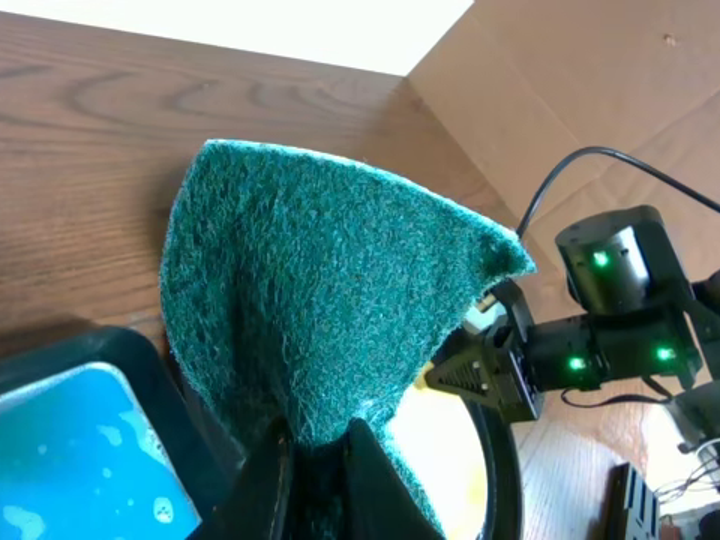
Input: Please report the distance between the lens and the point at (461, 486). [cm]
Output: 43.3cm
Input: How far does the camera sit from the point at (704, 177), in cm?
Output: 85.1cm
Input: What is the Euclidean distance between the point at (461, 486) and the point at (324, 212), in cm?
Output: 40.8cm
